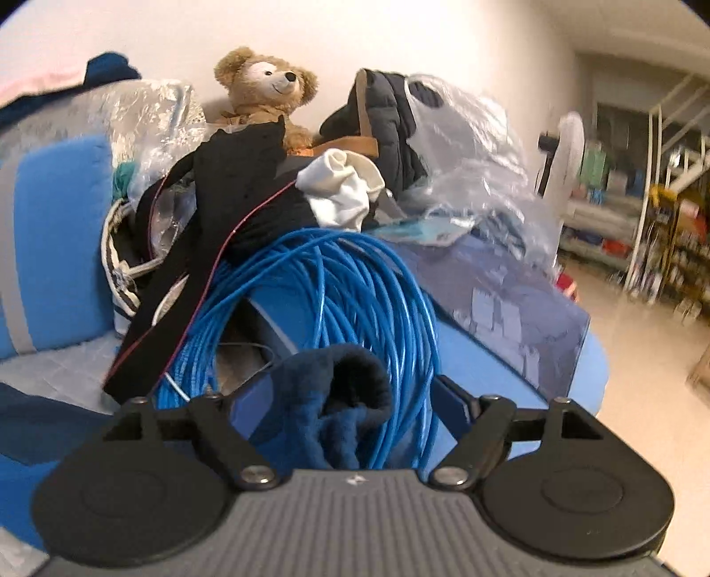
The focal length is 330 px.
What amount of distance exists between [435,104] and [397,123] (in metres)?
0.123

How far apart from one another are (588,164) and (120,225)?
3895mm

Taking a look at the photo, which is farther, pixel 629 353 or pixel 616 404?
pixel 629 353

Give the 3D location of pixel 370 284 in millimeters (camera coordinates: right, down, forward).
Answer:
(15, -12, 277)

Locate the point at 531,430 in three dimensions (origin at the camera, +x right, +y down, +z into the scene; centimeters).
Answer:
(4.9, 3.6, 7.6)

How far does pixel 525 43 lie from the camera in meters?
1.485

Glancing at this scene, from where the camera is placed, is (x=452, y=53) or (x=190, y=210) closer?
(x=190, y=210)

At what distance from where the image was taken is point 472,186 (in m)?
0.510

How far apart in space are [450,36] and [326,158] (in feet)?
4.567

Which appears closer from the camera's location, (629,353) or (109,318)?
(109,318)

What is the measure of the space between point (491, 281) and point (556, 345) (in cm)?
9.9

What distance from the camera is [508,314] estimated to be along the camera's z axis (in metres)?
0.301

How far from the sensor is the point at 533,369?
260 mm

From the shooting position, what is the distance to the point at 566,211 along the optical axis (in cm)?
279.5

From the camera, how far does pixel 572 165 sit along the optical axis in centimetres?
125.9

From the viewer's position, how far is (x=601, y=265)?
2366 millimetres

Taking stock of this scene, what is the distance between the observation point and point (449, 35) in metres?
1.111

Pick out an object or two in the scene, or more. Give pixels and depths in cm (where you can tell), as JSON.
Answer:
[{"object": "black garment", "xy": [231, 209], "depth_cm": 37.8}, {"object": "fleece", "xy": [342, 400]}, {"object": "white cloth", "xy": [342, 191], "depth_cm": 36.1}, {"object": "teddy bear", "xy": [266, 93], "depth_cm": 63.6}]
